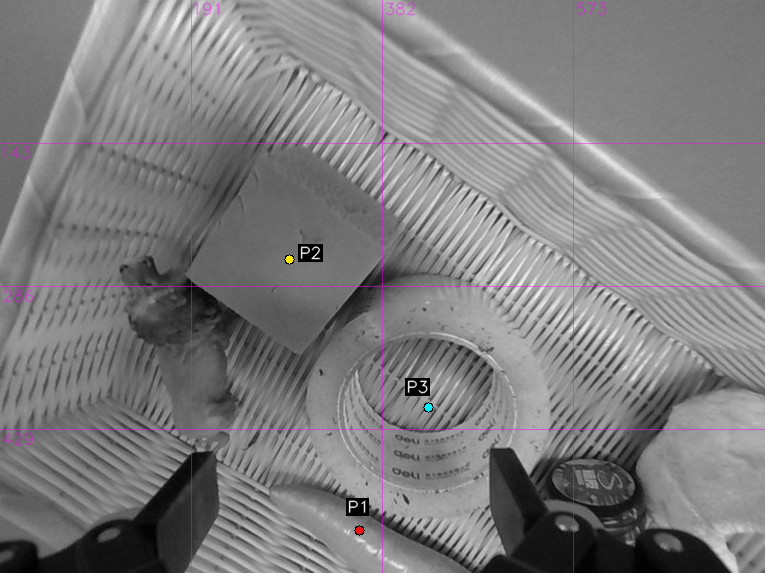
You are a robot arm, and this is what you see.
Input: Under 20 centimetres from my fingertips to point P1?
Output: yes
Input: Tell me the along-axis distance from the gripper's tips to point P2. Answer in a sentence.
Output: The fingertips would draw level with point P2 after a forward move of 2.2 centimetres.
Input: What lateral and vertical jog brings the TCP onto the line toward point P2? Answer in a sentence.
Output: In the wrist camera view, aligning the jaws with point P2 takes a move of 2.6 centimetres left and 6.9 centimetres up.
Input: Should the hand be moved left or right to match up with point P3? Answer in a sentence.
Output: Relative to the gripper, point P3 is on the right.
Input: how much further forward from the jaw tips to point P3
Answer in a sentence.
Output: Moving straight along its axis, the tool tip reaches the level of point P3 after 8.9 centimetres.
